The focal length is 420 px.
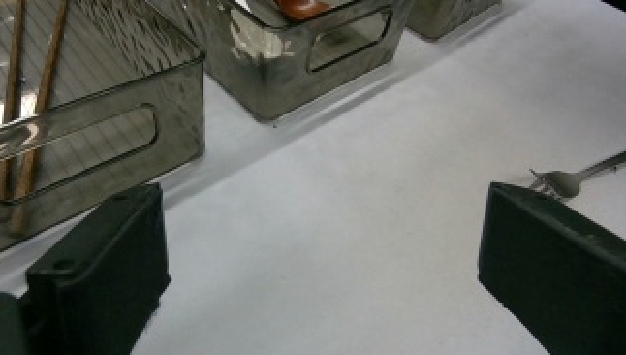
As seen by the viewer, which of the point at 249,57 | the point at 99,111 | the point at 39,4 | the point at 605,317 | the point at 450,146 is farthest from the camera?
the point at 39,4

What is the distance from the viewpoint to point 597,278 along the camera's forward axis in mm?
71

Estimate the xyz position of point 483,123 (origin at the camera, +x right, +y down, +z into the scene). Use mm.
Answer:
(134, -43, 338)

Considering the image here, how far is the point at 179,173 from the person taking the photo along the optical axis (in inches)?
10.25

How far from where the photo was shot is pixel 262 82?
27.2cm

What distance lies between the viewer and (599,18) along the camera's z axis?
0.489 meters

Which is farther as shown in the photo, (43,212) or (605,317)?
(43,212)

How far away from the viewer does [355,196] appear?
271 millimetres

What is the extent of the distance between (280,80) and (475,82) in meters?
0.191

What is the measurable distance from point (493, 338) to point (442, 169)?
0.116m

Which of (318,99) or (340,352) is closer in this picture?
(340,352)

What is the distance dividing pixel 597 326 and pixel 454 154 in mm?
248

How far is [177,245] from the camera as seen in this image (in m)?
0.229

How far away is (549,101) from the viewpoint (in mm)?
371

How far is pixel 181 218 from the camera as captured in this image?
241mm

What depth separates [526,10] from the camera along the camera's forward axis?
474mm

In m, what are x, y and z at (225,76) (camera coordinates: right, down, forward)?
(-0.063, -0.073, 0.301)

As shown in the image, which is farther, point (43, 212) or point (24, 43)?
point (24, 43)

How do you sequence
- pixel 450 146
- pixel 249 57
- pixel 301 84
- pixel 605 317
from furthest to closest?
pixel 450 146 → pixel 301 84 → pixel 249 57 → pixel 605 317

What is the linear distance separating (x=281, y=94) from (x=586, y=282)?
236mm

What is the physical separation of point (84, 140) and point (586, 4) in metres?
0.555

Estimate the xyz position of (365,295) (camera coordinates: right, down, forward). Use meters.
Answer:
(0.028, 0.064, 0.229)

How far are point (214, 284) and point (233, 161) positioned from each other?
86 mm
